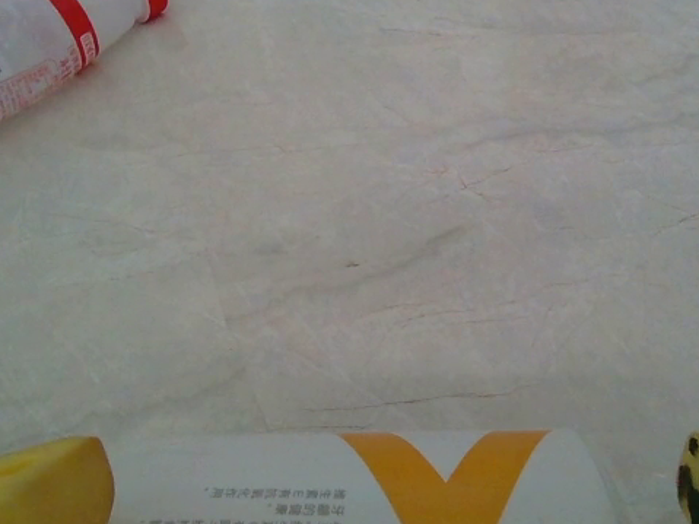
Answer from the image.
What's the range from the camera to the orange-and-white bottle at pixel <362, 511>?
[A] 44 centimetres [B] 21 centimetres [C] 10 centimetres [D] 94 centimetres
C
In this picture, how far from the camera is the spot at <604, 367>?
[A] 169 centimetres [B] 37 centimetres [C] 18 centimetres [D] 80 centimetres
C
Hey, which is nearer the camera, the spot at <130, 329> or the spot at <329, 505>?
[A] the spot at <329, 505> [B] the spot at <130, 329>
A
